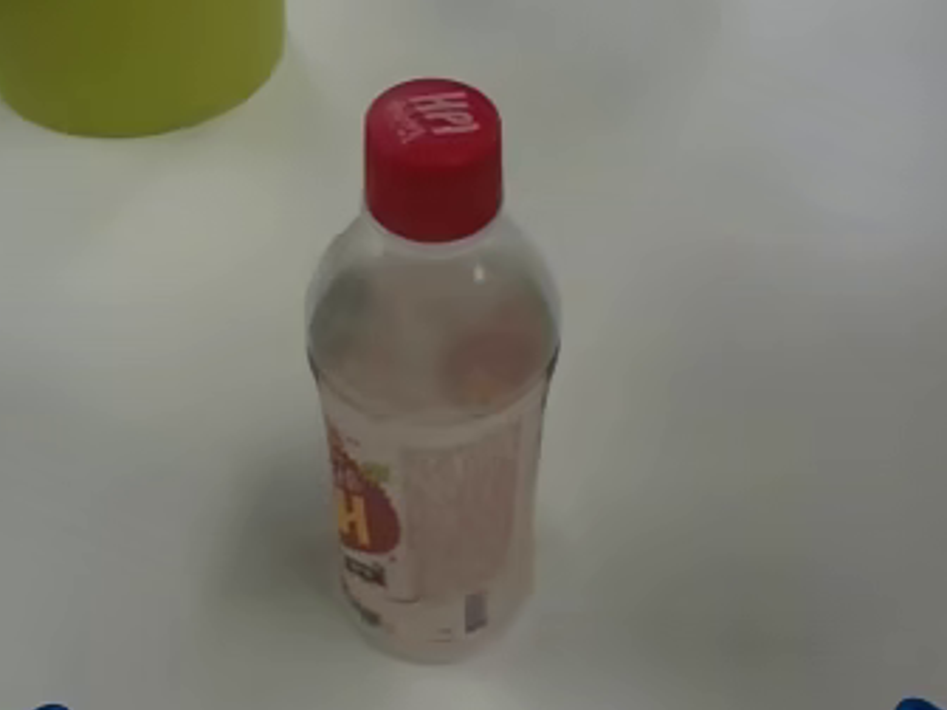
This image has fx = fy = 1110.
check: width of the bottle at (429, 390) < 10 cm? -> Yes
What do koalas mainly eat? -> Eucalyptus leaves
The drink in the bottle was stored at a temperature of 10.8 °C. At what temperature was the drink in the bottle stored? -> The drink was stored at 10.8 °C.
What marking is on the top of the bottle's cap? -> Pale lettering
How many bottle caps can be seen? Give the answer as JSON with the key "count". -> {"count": 1}
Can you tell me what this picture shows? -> A plastic bottle with a red cap and a printed label stands on a pale surface, with part of a yellow-green object at the top left.
